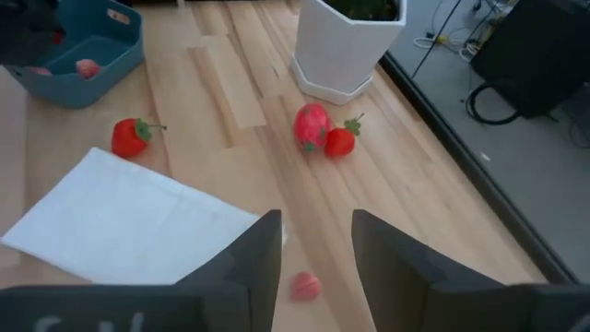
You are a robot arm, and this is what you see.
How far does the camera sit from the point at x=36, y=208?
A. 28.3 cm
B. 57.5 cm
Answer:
A. 28.3 cm
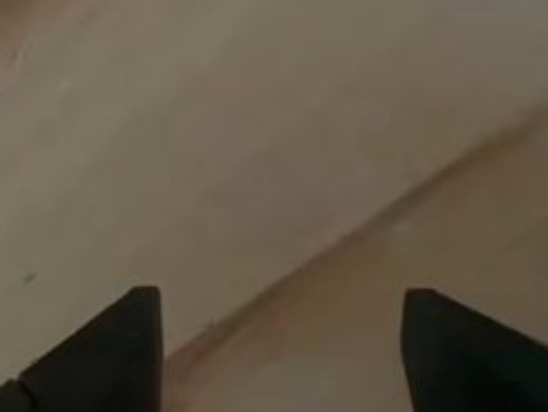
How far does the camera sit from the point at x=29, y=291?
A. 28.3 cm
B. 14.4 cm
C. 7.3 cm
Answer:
B. 14.4 cm
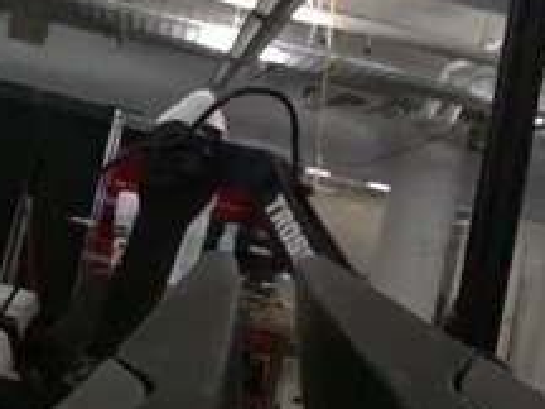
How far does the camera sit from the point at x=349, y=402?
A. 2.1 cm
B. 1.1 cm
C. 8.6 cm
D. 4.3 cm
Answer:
C. 8.6 cm
